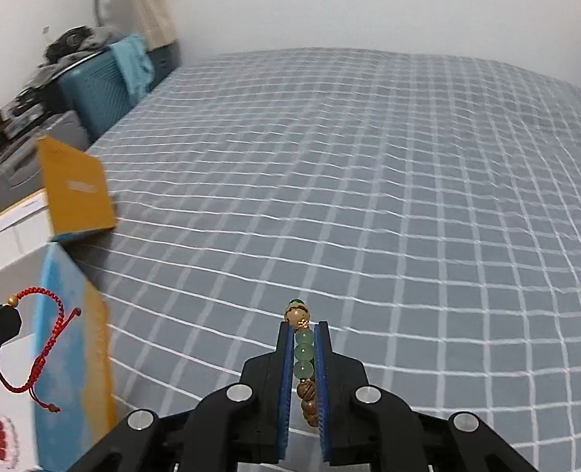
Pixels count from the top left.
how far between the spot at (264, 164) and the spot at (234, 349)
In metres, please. 0.347 metres
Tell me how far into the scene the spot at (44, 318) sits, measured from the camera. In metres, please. 0.203 metres
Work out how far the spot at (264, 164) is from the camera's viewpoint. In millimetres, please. 546 millimetres
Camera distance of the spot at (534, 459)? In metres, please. 0.156 metres
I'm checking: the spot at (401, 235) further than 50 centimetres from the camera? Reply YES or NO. NO
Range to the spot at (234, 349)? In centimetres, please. 29.1 centimetres
